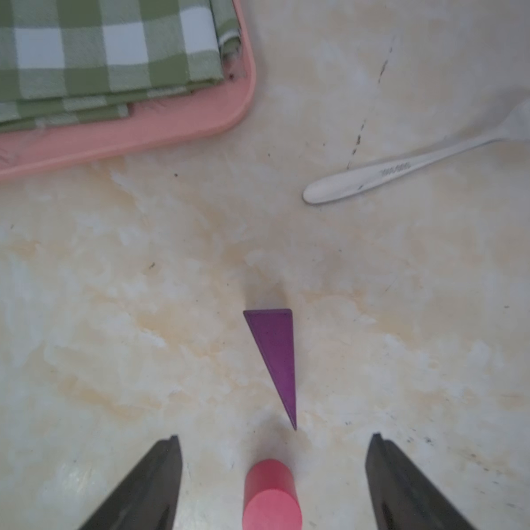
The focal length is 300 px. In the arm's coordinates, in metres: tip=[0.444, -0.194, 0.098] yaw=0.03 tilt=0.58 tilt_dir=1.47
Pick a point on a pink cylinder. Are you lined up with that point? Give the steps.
Pink cylinder: at (271, 496)
Spot straight below the gripper: (253, 385)
Offset right in the image ≈ 0.008 m
Offset up in the image ≈ -0.043 m
Image right, in the arm's axes = (cos(yaw), sin(yaw)) = (cos(0.03), sin(0.03)) = (1.000, 0.030)
Image up, in the arm's axes = (-sin(yaw), cos(yaw)) = (-0.030, 1.000)
Move = offset right × image right + offset up × image up = 0.008 × (1.000, 0.030) + (-0.043) × (-0.030, 1.000) = (0.009, -0.043) m
Goal = tip + move = (0.444, -0.194) + (0.009, -0.043) = (0.453, -0.237) m
Distance to move = √(0.009² + (-0.043)²) = 0.044 m
Lined up (within 0.02 m)? 0.044 ≥ 0.02, so no
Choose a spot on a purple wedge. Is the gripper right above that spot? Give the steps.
Purple wedge: at (273, 357)
Spot straight below the gripper: (253, 385)
Offset right in the image ≈ 0.010 m
Offset up in the image ≈ 0.019 m
Image right, in the arm's axes = (cos(yaw), sin(yaw)) = (cos(0.03), sin(0.03)) = (1.000, 0.030)
Image up, in the arm's axes = (-sin(yaw), cos(yaw)) = (-0.030, 1.000)
Move = offset right × image right + offset up × image up = 0.010 × (1.000, 0.030) + 0.019 × (-0.030, 1.000) = (0.009, 0.019) m
Goal = tip + move = (0.444, -0.194) + (0.009, 0.019) = (0.453, -0.175) m
Distance to move = √(0.009² + 0.019²) = 0.021 m
Lined up (within 0.02 m)? 0.021 ≥ 0.02, so no
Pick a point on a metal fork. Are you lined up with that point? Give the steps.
Metal fork: at (427, 157)
Spot straight below the gripper: (253, 385)
Offset right in the image ≈ 0.111 m
Offset up in the image ≈ 0.134 m
Image right, in the arm's axes = (cos(yaw), sin(yaw)) = (cos(0.03), sin(0.03)) = (1.000, 0.030)
Image up, in the arm's axes = (-sin(yaw), cos(yaw)) = (-0.030, 1.000)
Move = offset right × image right + offset up × image up = 0.111 × (1.000, 0.030) + 0.134 × (-0.030, 1.000) = (0.107, 0.137) m
Goal = tip + move = (0.444, -0.194) + (0.107, 0.137) = (0.551, -0.057) m
Distance to move = √(0.107² + 0.137²) = 0.174 m
Lined up (within 0.02 m)? 0.174 ≥ 0.02, so no
